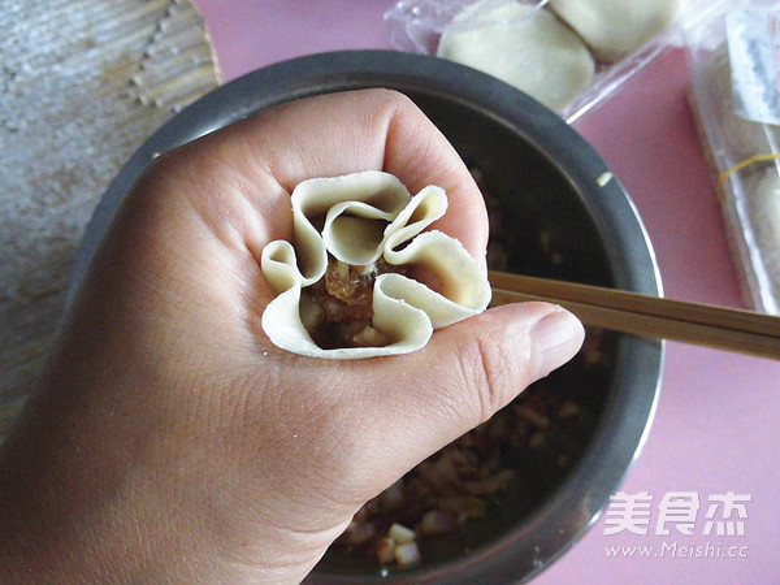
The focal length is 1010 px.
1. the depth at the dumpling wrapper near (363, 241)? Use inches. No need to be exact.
That's 10 in.
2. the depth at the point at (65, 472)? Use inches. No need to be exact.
That's 8 in.
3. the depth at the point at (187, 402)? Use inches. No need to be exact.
That's 8 in.
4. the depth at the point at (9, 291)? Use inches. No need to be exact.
That's 13 in.
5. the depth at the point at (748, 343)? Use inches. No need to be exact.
That's 10 in.
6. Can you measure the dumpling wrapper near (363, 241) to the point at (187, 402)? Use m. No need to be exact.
roughly 0.06 m
